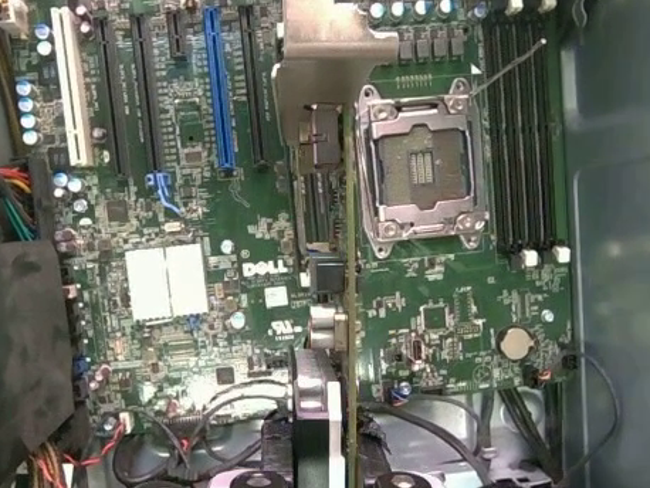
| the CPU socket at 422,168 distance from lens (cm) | 34.2 |
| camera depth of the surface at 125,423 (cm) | 32.4 |
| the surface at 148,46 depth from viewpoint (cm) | 31.9 |
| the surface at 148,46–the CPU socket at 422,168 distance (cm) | 17.5 |
